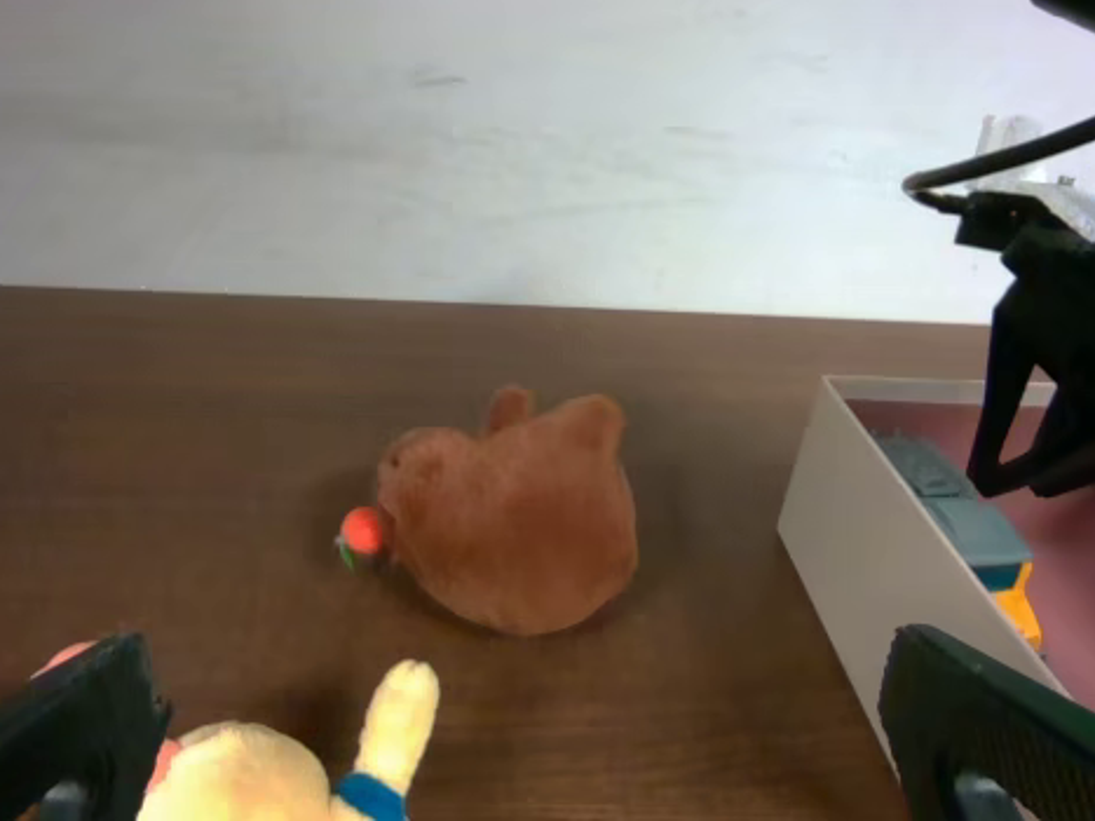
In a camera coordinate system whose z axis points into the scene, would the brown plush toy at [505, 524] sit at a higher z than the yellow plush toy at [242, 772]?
yes

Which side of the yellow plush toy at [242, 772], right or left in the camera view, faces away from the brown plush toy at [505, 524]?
left

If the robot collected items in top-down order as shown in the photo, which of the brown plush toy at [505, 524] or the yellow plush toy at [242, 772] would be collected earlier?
the brown plush toy

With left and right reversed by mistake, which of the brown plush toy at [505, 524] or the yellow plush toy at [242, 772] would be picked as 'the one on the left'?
the brown plush toy

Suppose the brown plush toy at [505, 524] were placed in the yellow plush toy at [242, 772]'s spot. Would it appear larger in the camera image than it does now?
yes

